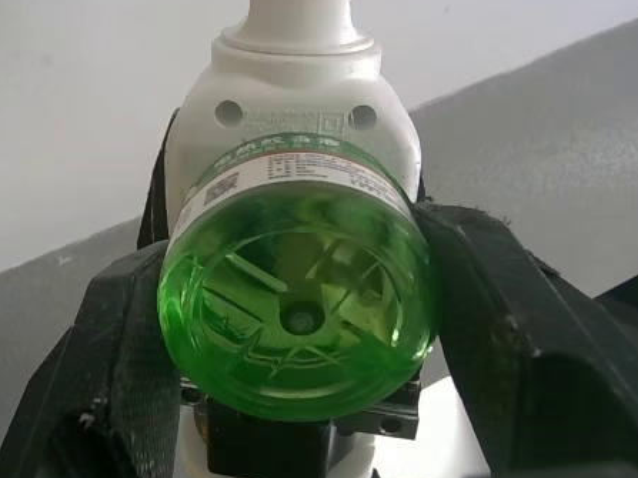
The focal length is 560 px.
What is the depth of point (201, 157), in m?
0.11
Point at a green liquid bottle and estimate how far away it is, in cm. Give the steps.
Location: (297, 281)
Edges: (292, 420), (304, 135)
Apparent size = √((304 - 292)² + (420 - 135)²) = 285 px
Real size ≈ 4.7 cm
Distance from the camera = focal length · real size / apparent size = 560 · 4.7 / 285 = 9.2 cm
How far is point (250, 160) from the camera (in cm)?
9.1
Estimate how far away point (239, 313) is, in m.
0.09
